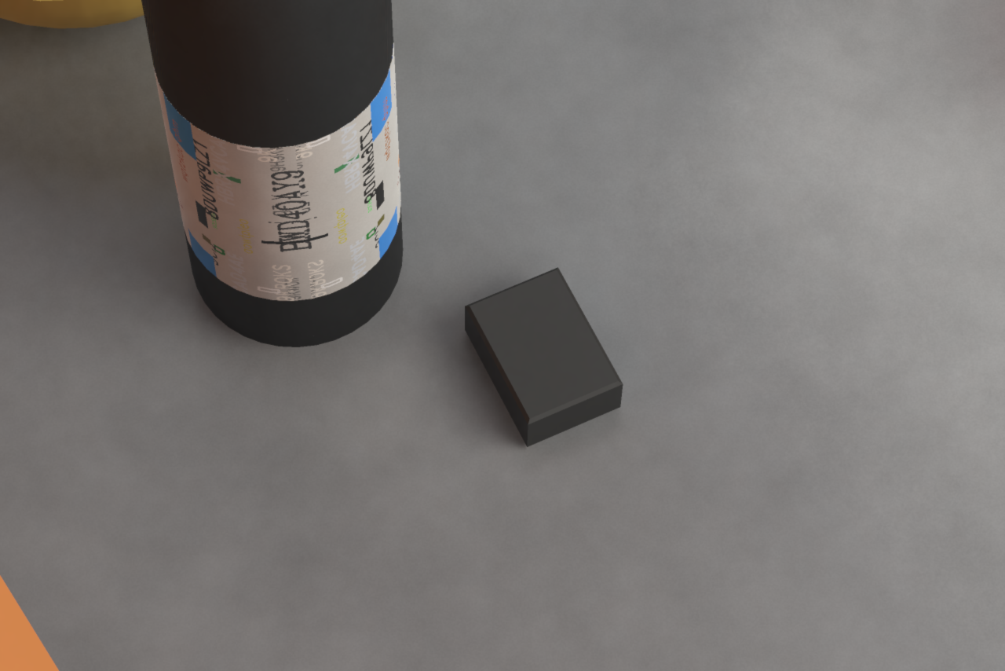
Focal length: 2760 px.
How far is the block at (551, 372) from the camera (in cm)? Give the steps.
Real size ≈ 6.2 cm
Edges: (507, 288), (579, 424)
Size in the image = √((579 - 507)² + (424 - 288)²) = 154 px
Depth = focal length × real size / size in the image = 2760 × 6.2 / 154 = 111.1 cm
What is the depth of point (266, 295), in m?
1.09
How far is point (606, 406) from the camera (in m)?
1.10
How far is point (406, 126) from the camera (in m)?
1.17
